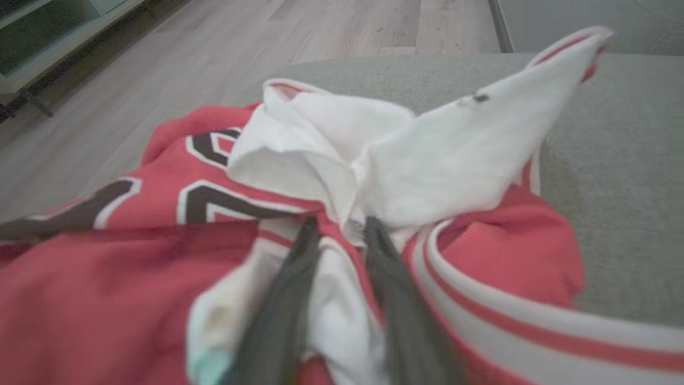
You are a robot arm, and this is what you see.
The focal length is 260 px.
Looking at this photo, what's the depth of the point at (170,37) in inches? Approx. 52.3 inches
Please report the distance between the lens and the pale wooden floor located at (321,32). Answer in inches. Approx. 43.1 inches
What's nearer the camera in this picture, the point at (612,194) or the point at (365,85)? The point at (612,194)
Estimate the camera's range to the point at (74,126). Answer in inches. Approx. 38.7 inches
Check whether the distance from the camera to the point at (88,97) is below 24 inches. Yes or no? No
